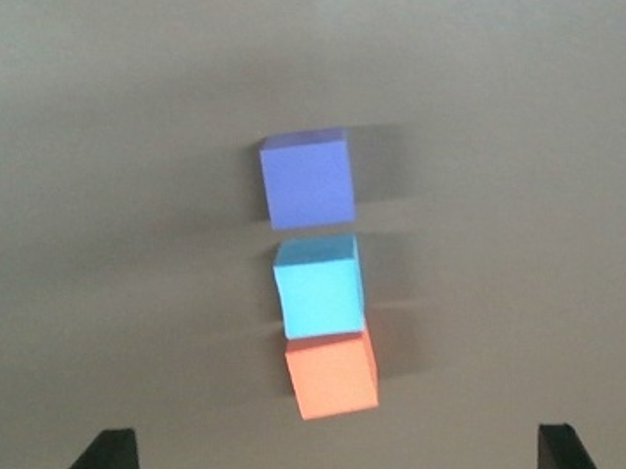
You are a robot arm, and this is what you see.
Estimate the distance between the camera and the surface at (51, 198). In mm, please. Estimated at 569 mm.
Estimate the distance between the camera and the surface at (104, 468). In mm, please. Estimated at 141 mm.
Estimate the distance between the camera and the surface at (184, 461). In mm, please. Estimated at 650 mm.
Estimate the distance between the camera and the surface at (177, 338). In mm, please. Estimated at 606 mm.
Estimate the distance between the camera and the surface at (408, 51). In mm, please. Estimated at 507 mm.
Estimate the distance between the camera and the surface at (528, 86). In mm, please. Estimated at 509 mm.
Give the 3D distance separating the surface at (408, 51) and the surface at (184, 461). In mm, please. Looks like 420 mm.
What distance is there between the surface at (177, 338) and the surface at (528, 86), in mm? Around 363 mm.
